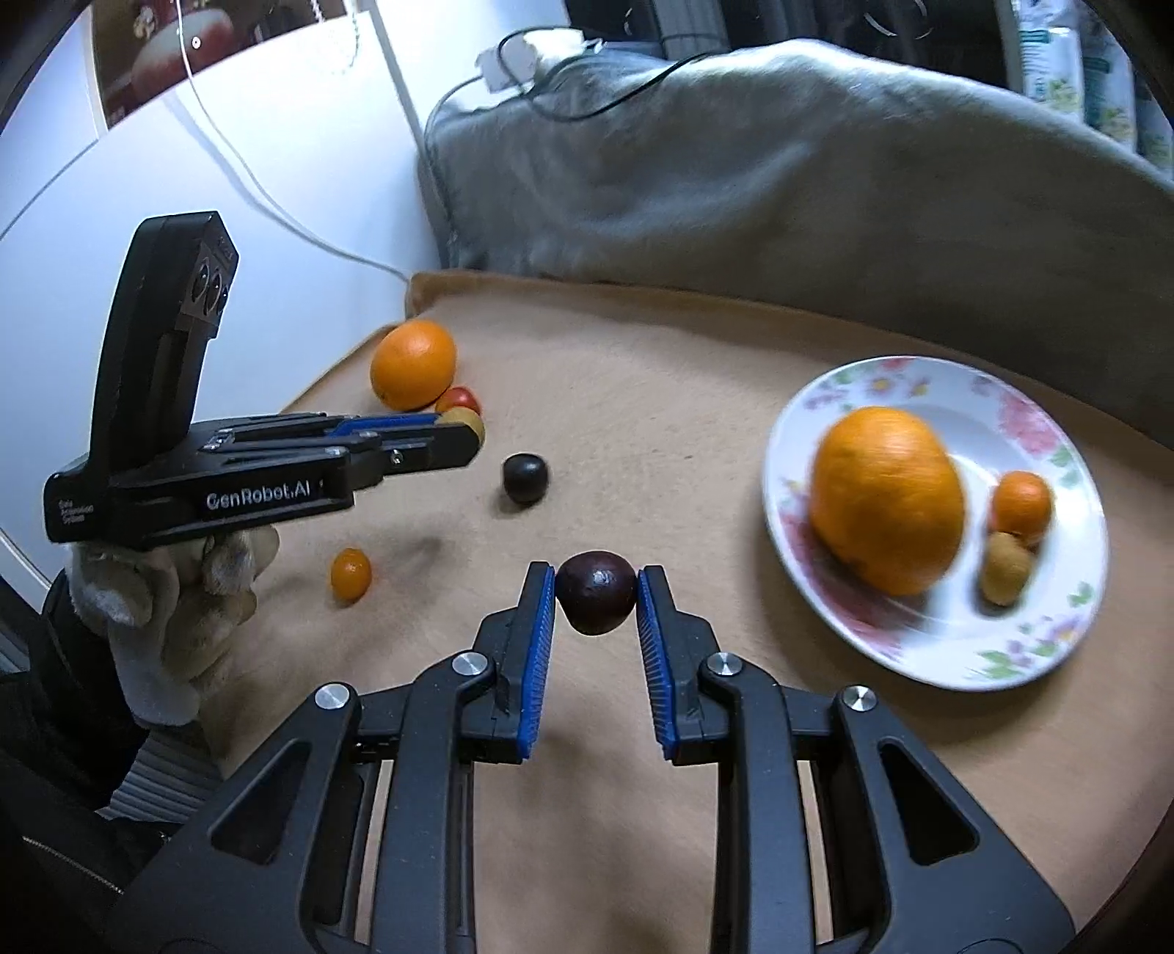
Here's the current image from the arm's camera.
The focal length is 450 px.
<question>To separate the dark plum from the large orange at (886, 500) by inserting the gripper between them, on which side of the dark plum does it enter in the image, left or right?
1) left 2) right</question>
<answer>2)</answer>
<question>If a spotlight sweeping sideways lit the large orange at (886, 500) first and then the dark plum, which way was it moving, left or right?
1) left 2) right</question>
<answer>1)</answer>
